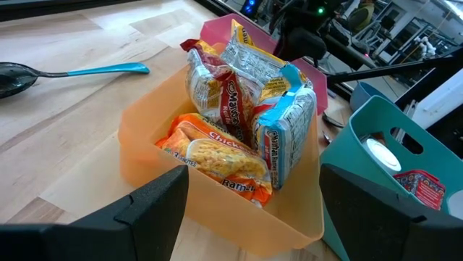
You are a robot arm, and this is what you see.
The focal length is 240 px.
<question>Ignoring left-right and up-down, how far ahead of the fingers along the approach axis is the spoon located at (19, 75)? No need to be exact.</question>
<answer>About 13 centimetres.</answer>
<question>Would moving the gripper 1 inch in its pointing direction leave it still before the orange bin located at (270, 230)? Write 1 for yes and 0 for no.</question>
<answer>1</answer>
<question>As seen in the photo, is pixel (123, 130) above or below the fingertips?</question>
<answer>Above.</answer>
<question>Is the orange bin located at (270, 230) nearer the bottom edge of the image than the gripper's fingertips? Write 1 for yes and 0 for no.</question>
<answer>1.</answer>
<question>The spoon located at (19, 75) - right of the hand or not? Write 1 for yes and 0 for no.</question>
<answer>0</answer>
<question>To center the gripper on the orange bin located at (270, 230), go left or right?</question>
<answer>Right.</answer>
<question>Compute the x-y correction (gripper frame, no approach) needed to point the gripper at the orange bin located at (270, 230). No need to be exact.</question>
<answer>Right by 2 centimetres / down by 8 centimetres.</answer>
